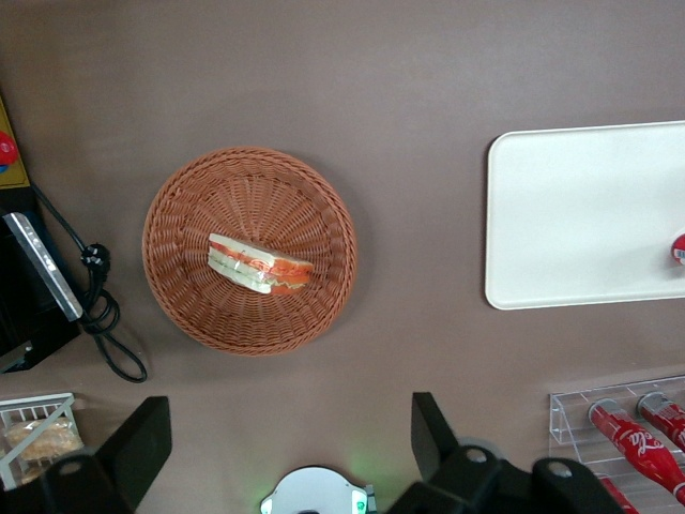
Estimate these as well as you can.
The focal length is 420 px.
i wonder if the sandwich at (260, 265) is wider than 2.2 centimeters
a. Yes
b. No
a

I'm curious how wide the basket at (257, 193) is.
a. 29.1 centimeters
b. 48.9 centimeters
a

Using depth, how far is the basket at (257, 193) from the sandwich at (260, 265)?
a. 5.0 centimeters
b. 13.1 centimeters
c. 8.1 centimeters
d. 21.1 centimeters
b

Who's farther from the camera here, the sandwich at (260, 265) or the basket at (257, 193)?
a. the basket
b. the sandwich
a

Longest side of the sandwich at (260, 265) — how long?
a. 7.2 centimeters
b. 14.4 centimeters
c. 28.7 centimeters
b

